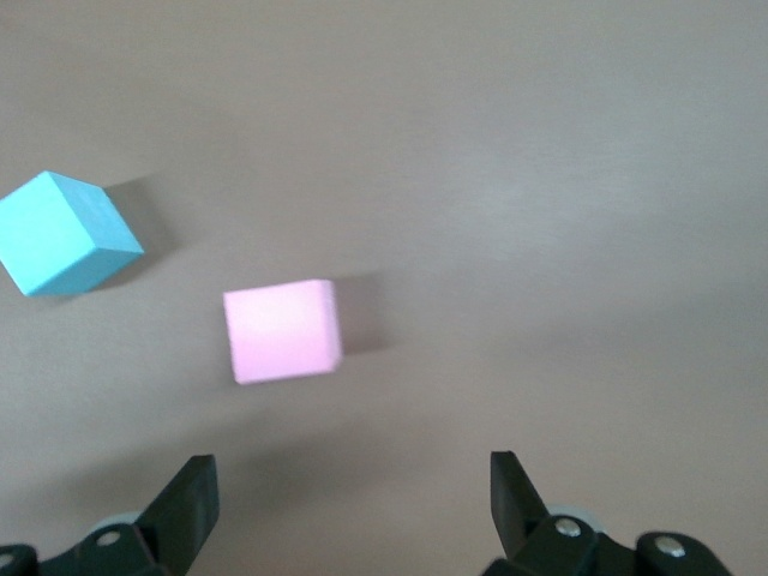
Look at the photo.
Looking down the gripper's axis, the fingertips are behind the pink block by 13cm.
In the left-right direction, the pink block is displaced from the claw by 5cm to the left.
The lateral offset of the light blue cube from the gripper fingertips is 19cm to the left.
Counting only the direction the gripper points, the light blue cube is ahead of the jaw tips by 14cm.
